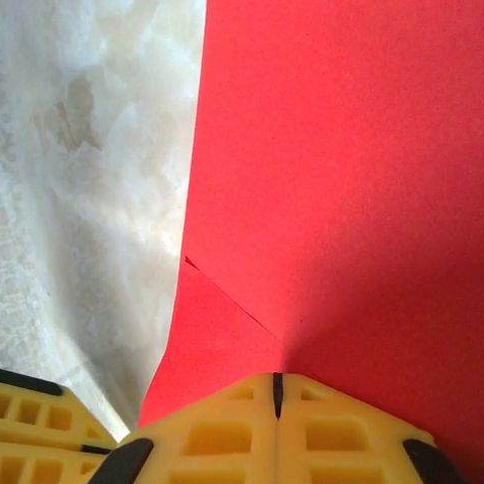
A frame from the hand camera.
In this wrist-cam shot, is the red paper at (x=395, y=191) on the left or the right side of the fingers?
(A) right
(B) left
A
